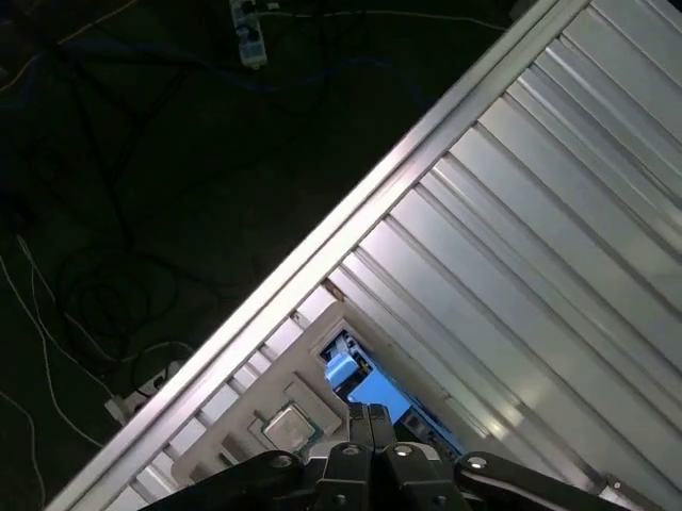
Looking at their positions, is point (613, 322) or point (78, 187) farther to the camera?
point (78, 187)

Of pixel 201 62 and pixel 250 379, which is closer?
pixel 250 379

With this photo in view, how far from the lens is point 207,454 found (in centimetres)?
35.3

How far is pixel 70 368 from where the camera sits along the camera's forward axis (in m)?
1.181

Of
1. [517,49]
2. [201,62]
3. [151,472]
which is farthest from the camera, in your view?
[201,62]

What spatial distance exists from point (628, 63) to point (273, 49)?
1.058 metres

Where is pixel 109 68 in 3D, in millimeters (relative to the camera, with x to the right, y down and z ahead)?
(-668, -556, 1201)

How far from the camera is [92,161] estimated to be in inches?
47.18

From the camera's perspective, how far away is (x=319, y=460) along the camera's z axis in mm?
110

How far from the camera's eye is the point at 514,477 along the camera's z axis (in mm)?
100

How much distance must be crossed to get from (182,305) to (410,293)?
96.5 centimetres

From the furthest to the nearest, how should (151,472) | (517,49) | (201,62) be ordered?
(201,62), (517,49), (151,472)

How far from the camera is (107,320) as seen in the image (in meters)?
1.186

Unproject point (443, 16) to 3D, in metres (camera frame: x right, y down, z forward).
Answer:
(0.312, -0.744, 1.268)

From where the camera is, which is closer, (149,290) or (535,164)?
(535,164)

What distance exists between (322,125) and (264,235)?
0.365m

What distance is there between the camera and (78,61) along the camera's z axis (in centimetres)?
87.7

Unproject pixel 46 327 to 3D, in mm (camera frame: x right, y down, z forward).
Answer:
(-838, 188, 1185)

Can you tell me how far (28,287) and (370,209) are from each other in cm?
123.0

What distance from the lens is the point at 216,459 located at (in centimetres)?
33.6

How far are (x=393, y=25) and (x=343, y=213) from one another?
3.662ft

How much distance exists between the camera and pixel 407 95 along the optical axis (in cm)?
124.6

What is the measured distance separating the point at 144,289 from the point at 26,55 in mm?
759
